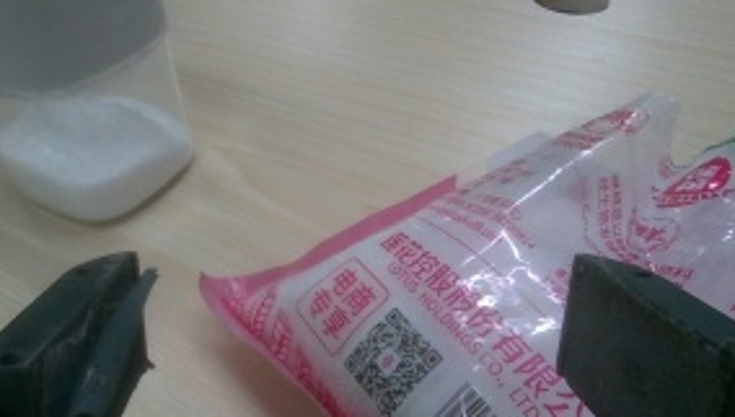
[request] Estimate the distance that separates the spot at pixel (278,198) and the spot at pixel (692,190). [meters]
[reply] 0.156
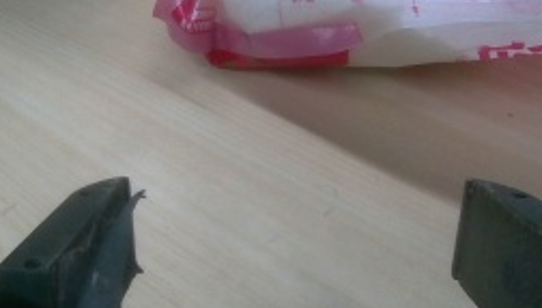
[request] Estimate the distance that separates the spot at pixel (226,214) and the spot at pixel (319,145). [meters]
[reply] 0.043
